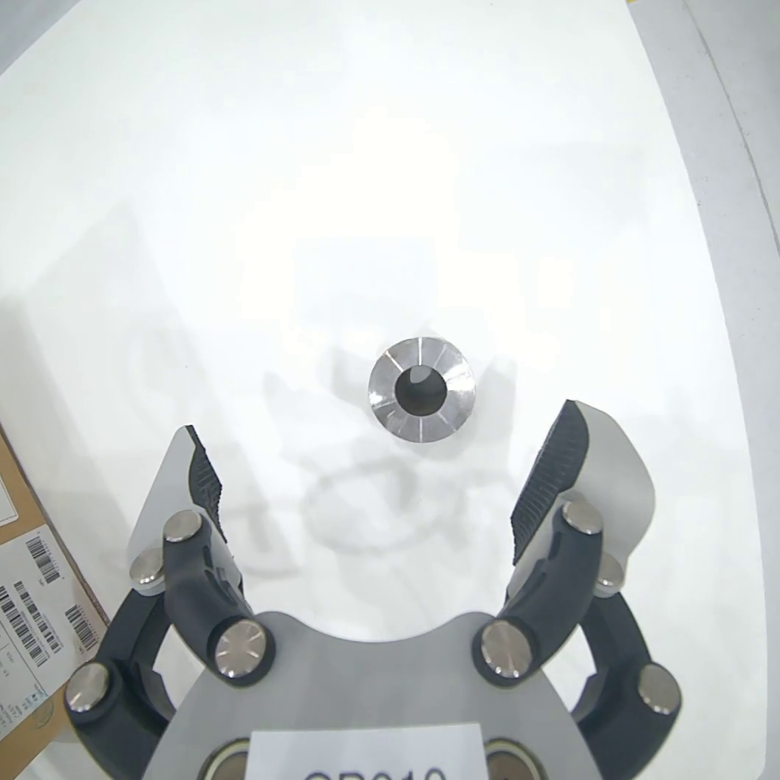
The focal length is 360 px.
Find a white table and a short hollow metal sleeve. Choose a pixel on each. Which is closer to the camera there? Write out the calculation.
White table: at (373, 185), depth ≈ 16.0 cm
Short hollow metal sleeve: at (419, 388), depth ≈ 12.8 cm
Depths: 12.8 < 16.0
Closer: short hollow metal sleeve
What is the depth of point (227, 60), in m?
0.158
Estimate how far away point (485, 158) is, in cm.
15.0
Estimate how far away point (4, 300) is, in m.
0.207
